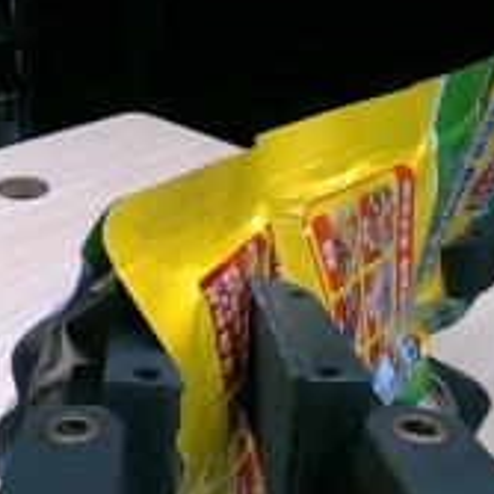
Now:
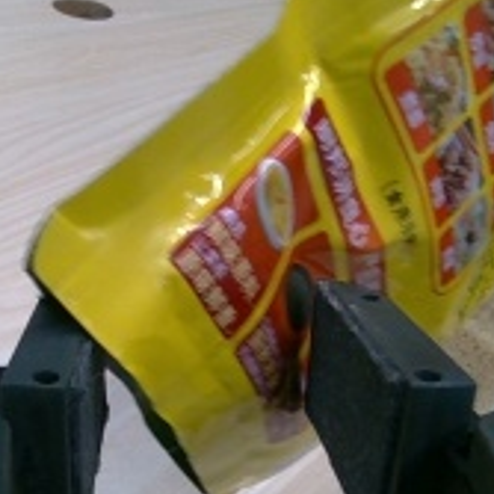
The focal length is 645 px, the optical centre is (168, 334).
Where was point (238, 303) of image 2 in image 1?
moved
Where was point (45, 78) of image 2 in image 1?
out of view
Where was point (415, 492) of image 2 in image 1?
on the gripper
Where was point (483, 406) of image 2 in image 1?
out of view
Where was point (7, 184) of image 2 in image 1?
out of view
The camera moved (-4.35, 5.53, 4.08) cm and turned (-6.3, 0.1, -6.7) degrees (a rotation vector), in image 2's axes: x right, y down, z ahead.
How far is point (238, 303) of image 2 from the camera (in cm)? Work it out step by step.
Match in image 1: it moved, so can't triangulate
Estimated depth ≈ 10.0 cm
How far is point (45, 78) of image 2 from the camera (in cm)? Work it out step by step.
Match in image 1: out of view, so can't triangulate
Estimated depth ≈ 41.1 cm
